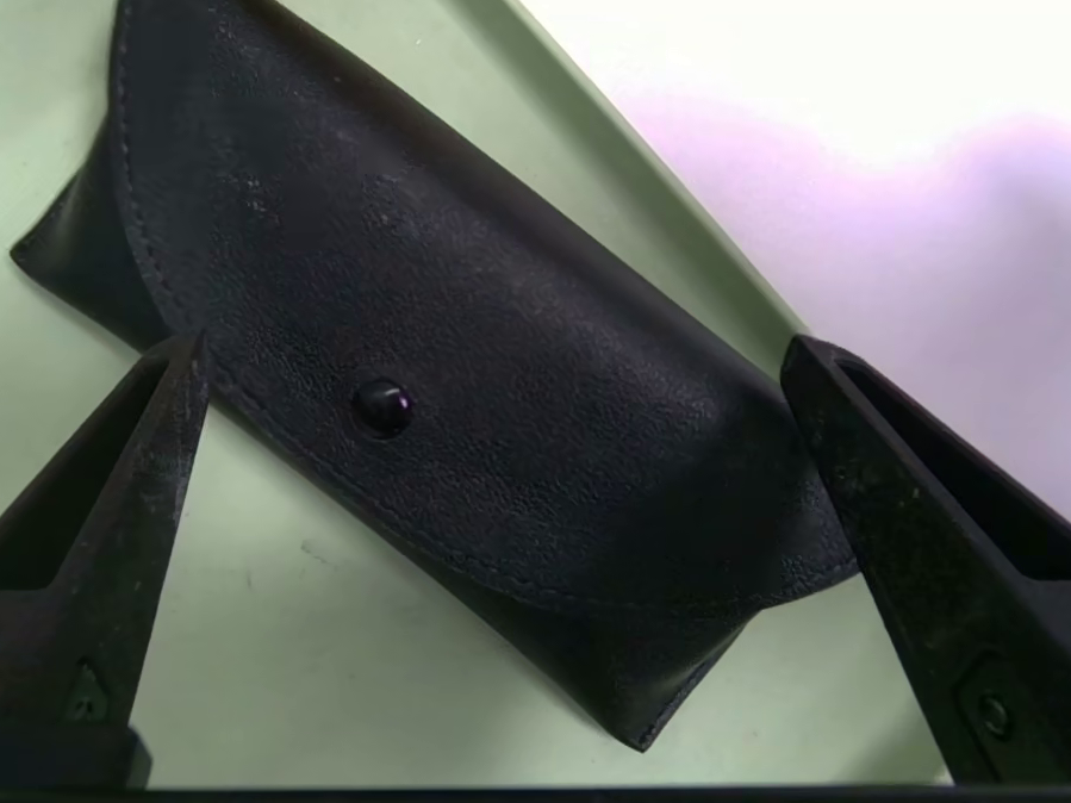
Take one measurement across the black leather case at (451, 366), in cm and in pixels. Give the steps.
Actual size: about 14.5 cm
Edge pixels: (110, 98), (758, 609)
Apparent size = sqrt((758 - 110)^2 + (609 - 98)^2) = 825 px
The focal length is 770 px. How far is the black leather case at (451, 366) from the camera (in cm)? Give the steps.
Depth = focal length * actual size / apparent size = 770 * 14.5 / 825 = 13.5 cm
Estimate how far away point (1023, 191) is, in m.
0.182
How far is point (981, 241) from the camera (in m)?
0.180
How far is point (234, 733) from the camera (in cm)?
15.4
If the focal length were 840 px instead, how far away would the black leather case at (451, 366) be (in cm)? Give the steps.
Depth = focal length * actual size / apparent size = 840 * 14.5 / 825 = 14.8 cm
